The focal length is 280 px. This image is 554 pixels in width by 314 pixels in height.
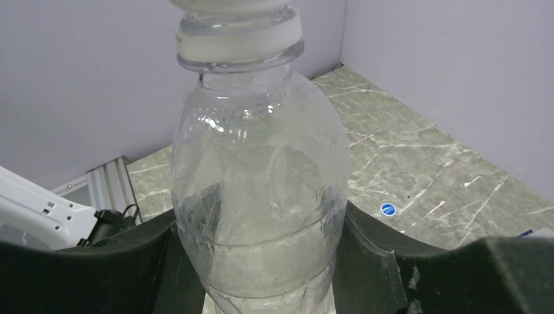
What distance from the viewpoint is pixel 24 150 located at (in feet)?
1.977

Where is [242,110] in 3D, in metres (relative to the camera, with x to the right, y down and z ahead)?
(-0.011, -0.012, 0.075)

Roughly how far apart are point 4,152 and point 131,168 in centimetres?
23.8

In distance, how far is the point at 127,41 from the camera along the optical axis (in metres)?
0.575

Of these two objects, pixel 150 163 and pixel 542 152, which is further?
pixel 150 163

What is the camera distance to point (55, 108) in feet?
1.916

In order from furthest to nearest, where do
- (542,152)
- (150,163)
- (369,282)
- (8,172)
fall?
(150,163)
(542,152)
(8,172)
(369,282)

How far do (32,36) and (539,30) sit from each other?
857 mm

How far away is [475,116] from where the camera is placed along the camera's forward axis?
0.609 meters

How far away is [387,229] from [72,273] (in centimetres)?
7.9

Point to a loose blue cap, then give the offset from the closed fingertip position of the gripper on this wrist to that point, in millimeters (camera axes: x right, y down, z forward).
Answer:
[388, 209], offset (218, 89, 417)

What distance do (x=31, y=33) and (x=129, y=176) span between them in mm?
338

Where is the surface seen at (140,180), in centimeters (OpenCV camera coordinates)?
(-34.3, 6.1, 68.1)

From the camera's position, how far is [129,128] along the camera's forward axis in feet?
2.282

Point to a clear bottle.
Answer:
(261, 196)

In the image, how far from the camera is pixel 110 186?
674mm

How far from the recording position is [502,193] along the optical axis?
0.568 metres

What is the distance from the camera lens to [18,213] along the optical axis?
36.3 centimetres

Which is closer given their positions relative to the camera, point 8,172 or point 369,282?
point 369,282
